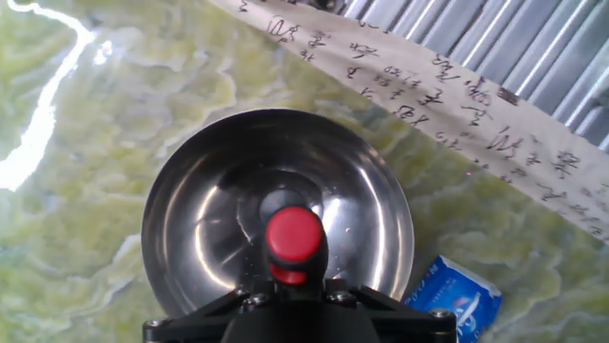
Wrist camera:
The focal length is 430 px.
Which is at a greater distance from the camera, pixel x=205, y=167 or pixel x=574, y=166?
pixel x=574, y=166
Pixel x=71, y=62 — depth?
about 20.9 in
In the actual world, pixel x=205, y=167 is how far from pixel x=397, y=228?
about 8.5 in
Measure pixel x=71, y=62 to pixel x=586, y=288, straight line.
about 29.2 in
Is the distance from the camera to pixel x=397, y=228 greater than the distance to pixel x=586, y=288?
no
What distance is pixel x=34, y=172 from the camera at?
about 21.8 in
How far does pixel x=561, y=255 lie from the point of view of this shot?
about 23.2 in
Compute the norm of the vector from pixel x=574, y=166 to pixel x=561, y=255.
about 4.9 in
